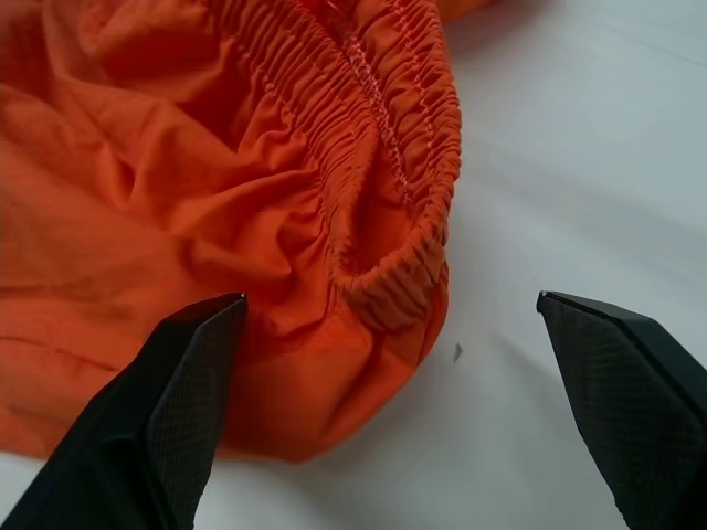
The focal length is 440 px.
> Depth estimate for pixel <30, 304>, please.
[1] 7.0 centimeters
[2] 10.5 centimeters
[2] 10.5 centimeters
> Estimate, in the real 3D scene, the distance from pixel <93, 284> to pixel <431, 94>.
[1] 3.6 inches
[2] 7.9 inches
[1] 3.6 inches
